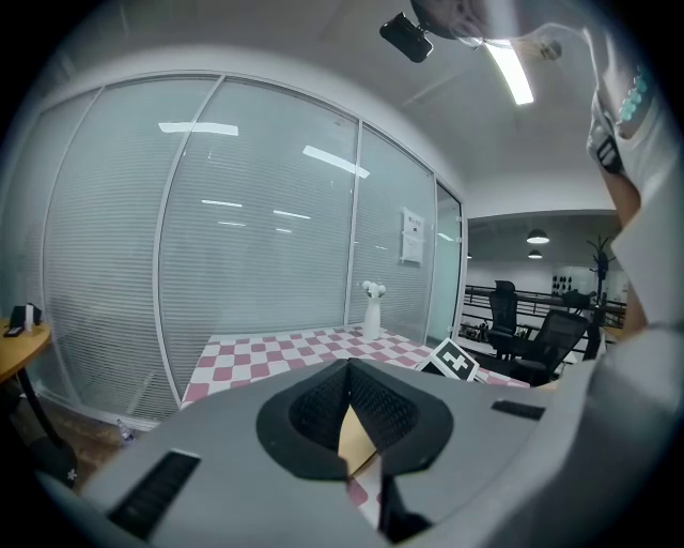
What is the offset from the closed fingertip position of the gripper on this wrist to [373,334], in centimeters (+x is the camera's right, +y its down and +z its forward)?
(14.9, 26.6, 74.5)

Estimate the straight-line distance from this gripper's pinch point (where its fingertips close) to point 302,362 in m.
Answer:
0.572

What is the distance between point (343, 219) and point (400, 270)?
0.658 metres

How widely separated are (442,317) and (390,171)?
6.250 feet

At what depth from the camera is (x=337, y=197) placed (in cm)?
99.2

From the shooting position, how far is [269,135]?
0.731 m

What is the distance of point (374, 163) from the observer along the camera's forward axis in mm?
1136

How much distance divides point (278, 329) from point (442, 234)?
6.669ft

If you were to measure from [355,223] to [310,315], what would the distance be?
2.193 ft

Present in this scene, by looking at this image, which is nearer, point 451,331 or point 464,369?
point 464,369

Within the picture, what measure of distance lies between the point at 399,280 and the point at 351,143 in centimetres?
116.2

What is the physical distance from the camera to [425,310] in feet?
5.302

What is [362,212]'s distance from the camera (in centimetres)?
110.0

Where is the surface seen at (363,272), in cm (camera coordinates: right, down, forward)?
(13.4, -2.8, 114.0)

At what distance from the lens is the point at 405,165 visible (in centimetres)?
133.2

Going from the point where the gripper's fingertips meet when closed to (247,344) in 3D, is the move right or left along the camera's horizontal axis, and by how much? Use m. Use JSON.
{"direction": "left", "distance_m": 0.456}

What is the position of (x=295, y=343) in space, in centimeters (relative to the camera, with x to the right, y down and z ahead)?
(-24.0, 32.4, 73.5)

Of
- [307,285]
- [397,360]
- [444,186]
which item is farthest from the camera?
[444,186]

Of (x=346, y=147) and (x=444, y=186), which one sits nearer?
(x=346, y=147)

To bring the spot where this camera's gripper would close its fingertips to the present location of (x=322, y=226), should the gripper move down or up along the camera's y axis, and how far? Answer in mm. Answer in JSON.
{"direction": "up", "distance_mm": 359}

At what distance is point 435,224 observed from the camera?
159.0 cm

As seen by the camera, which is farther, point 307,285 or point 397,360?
point 307,285

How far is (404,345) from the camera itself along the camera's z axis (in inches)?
30.90

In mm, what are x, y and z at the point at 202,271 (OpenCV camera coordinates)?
(-696, -25, 641)

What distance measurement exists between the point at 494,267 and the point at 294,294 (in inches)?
182.31

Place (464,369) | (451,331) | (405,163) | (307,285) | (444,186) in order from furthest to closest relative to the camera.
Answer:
(451,331) → (444,186) → (405,163) → (307,285) → (464,369)

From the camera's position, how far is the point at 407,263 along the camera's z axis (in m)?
1.391
